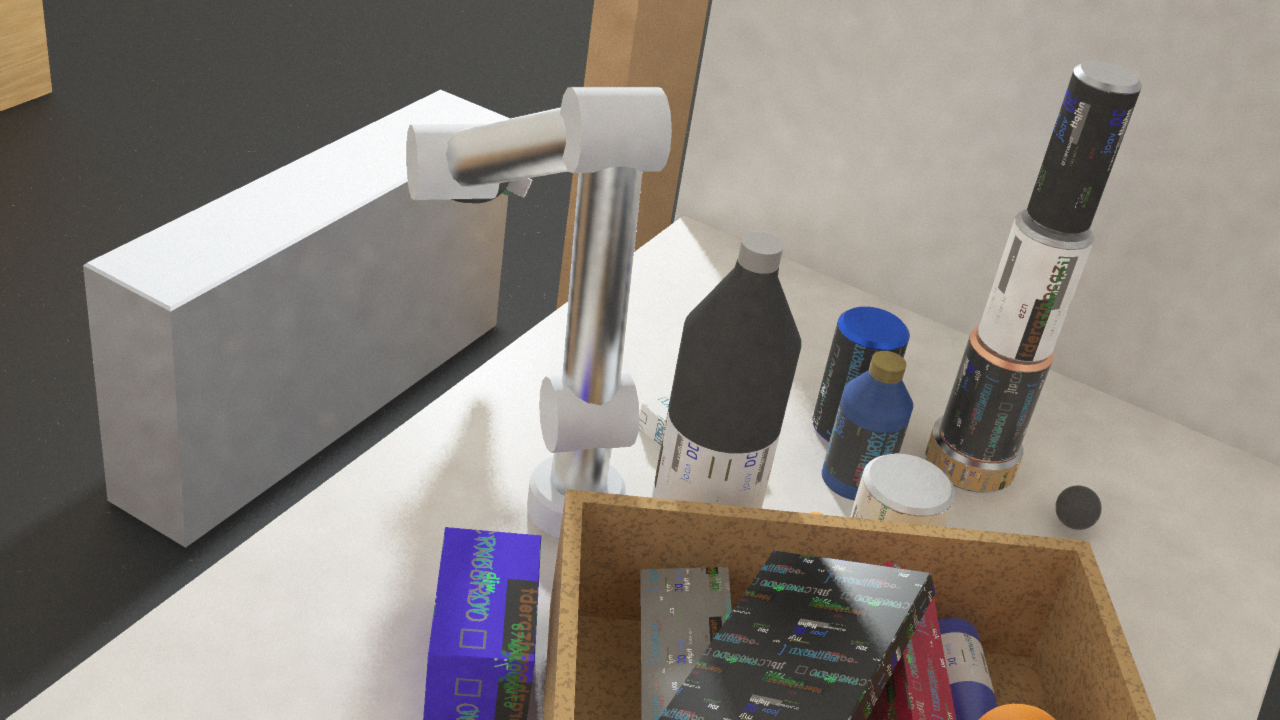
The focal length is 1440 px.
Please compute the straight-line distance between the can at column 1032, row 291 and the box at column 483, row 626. about 53.4 cm
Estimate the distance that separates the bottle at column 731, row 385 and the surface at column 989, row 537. about 23.5 cm
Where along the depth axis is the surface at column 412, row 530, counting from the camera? about 117.6 cm
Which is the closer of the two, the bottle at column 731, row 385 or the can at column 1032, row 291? the bottle
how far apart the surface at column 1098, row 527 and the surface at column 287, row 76 about 257.4 cm
